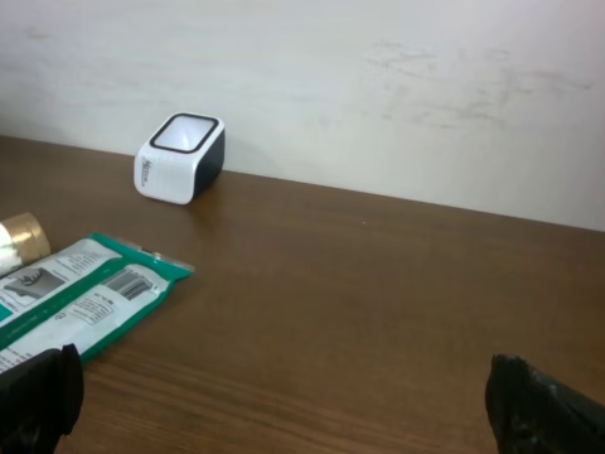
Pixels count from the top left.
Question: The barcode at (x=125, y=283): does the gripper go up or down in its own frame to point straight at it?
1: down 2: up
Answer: 1

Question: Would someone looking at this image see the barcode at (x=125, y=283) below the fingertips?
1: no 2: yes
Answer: 1

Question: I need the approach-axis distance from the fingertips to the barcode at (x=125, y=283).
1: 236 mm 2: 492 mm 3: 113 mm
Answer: 1

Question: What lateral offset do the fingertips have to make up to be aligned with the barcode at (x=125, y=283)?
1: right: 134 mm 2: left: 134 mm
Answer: 2

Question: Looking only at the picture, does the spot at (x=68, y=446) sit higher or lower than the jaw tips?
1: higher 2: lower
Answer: 2

